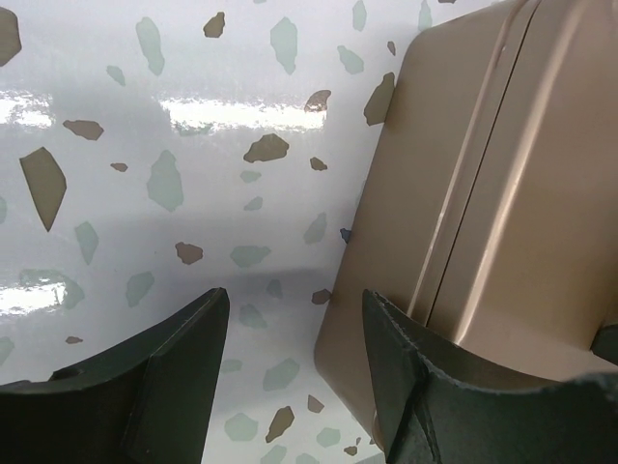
> does the point at <75, 74> exceed 8.8 centimetres in distance from the camera
Write 1 for yes and 0 for no.
1
> Checking: how far is the point at <343, 71> from my camera right now in centimetres?
15.9 centimetres
> i need the depth for the point at <554, 182>
Use centimetres.
12.1 centimetres
> Give the depth of the point at <465, 98> relative to the camera. Use centimetres.
13.2 centimetres
> depth check: the point at <537, 130> beyond the point at <592, 339>? Write 1 for yes and 0 for no.
0
> Find the distance between the point at <486, 277> and the camera. Use centimetres.
11.8 centimetres
> Estimate the distance that separates the point at <465, 98> and the point at <554, 182>. Use centimetres.
4.1 centimetres
